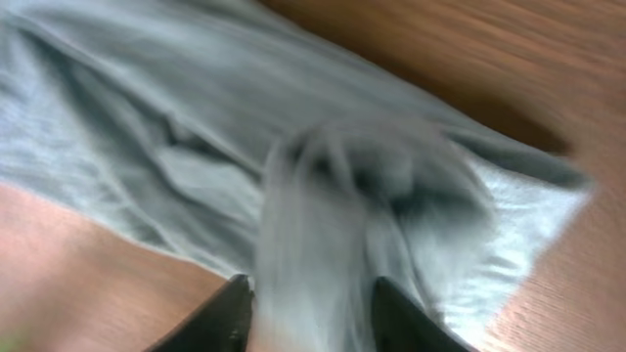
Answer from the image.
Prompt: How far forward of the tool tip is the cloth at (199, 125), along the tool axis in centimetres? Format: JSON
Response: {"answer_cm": 9.3}

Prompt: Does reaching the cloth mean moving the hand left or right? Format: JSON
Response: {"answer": "left"}

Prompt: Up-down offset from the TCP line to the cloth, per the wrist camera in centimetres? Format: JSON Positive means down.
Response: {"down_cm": -2.5}

